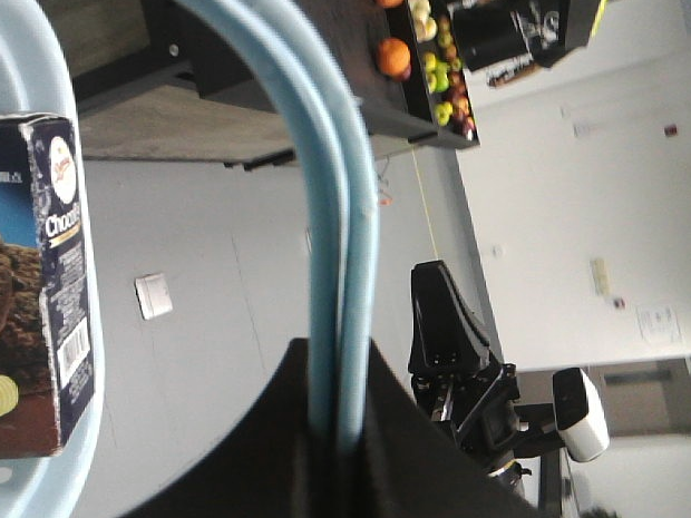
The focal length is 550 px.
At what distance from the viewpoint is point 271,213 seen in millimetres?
2184

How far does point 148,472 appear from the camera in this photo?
1345mm

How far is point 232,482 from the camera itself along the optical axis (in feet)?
0.21

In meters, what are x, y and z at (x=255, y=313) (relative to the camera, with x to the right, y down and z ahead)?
(-0.313, 0.190, 1.923)

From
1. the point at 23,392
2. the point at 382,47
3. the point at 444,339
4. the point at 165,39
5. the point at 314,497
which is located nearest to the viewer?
the point at 314,497

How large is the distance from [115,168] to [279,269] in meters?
0.84

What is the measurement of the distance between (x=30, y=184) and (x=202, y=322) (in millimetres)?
1499

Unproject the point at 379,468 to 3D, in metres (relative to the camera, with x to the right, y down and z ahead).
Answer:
(0.004, 0.026, 0.070)

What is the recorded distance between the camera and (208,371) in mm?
1630

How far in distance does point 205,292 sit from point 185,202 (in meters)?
0.28

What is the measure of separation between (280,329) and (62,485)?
6.039 feet

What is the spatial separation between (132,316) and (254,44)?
1420 mm

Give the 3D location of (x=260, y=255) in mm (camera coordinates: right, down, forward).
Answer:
(-316, -13, 2031)

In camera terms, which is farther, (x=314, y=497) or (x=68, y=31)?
(x=68, y=31)

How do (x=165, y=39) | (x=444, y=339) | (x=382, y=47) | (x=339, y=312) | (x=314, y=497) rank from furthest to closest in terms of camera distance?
(x=382, y=47), (x=165, y=39), (x=444, y=339), (x=339, y=312), (x=314, y=497)

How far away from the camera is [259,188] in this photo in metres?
2.14

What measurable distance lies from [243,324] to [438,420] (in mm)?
1541

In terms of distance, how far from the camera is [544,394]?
41.4cm

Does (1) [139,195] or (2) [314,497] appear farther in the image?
(1) [139,195]

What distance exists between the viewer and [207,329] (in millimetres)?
1662

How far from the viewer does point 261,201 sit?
6.974 feet

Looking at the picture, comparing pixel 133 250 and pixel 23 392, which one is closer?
pixel 23 392

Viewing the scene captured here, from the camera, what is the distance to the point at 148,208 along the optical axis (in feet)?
5.00
